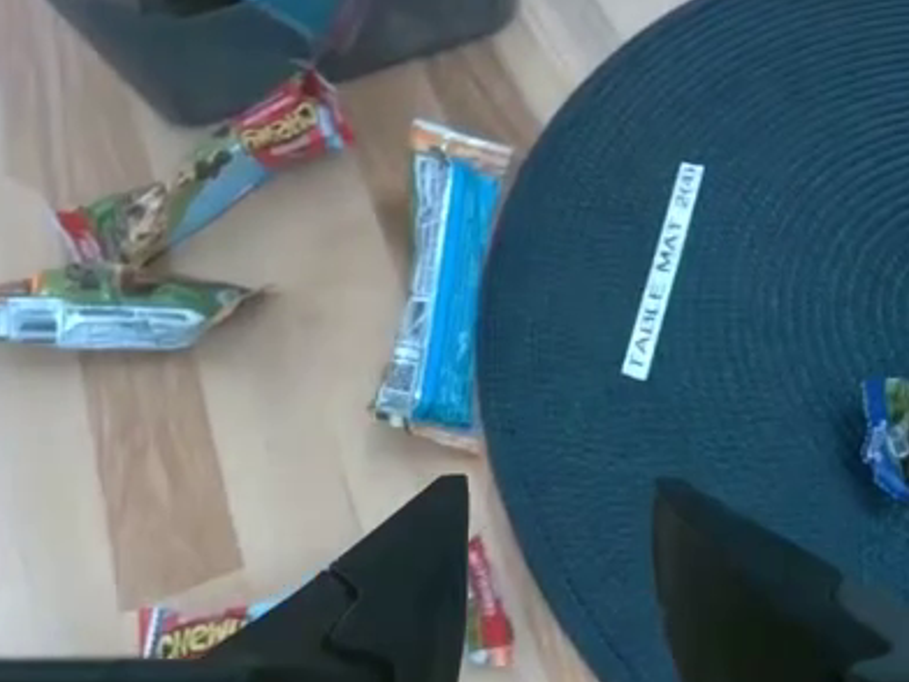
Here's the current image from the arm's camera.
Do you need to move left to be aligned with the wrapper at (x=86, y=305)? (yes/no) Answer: Yes.
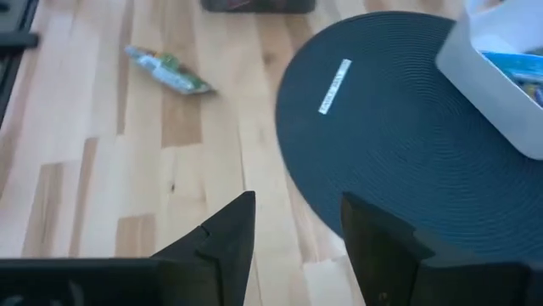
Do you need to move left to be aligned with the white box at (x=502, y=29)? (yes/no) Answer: No.
